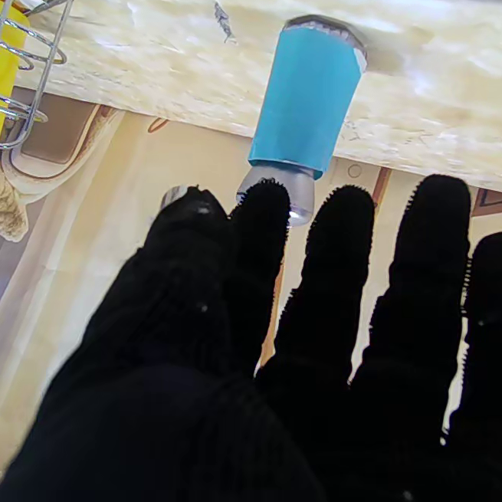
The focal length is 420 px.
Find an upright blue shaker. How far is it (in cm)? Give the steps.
Location: (301, 112)
Opposite edges: (261, 105), (339, 133)
Size in the image = √((339 - 261)² + (133 - 105)²) = 83 px
Physical size ≈ 3.8 cm
Distance from the camera = focal length · physical size / size in the image = 420 · 3.8 / 83 = 19.2 cm
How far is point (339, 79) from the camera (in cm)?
18.6
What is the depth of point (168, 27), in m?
0.241
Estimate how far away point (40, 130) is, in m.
0.557
